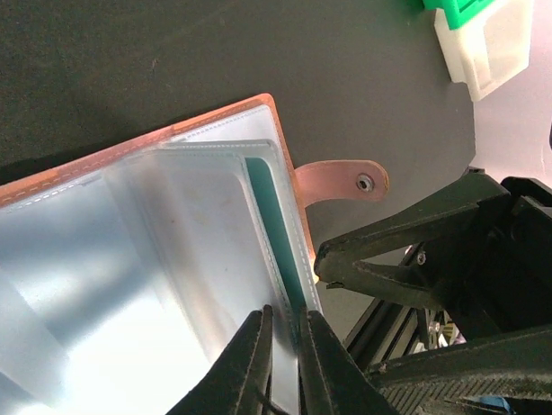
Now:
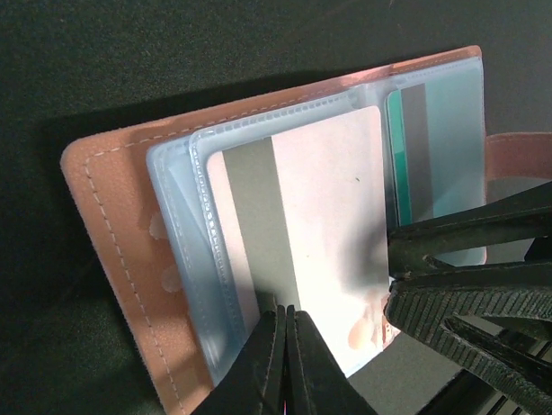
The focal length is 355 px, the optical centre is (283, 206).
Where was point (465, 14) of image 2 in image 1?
[247, 66]
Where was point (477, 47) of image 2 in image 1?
[268, 94]
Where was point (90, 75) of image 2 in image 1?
out of view
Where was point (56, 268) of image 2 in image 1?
out of view
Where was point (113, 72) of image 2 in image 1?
out of view
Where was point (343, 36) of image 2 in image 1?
[102, 108]
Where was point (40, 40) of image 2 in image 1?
out of view
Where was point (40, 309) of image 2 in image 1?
out of view
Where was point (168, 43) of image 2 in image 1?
out of view
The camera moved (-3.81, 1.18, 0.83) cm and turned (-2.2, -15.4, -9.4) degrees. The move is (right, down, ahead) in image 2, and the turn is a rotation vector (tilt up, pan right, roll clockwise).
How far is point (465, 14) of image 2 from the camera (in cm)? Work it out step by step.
Match in image 1: (247, 66)
Lens distortion: small
Without the rotation = (247, 66) rotated by (2.2, 15.4, 9.4) degrees = (368, 51)
Disparity in x = 368 - 465 = -97 px
Pixels from centre = 368 - 283 = 85 px
Depth = (focal length * move right - pixels from centre * move ahead) / disparity = (355 * (-3.81) - 85 * 0.83) / (-97) = (-1352.55 - 70.55) / (-97) = -1423.1 / (-97) = 14.7 cm
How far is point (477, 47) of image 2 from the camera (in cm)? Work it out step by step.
Match in image 1: (268, 94)
Lens distortion: small
Without the rotation = (268, 94) rotated by (2.2, 15.4, 9.4) degrees = (386, 82)
Disparity in x = 386 - 477 = -91 px
Pixels from centre = 386 - 283 = 103 px
Depth = (focal length * move right - pixels from centre * move ahead) / disparity = (355 * (-3.81) - 103 * 0.83) / (-91) = (-1352.55 - 85.49) / (-91) = -1438.04 / (-91) = 15.8 cm
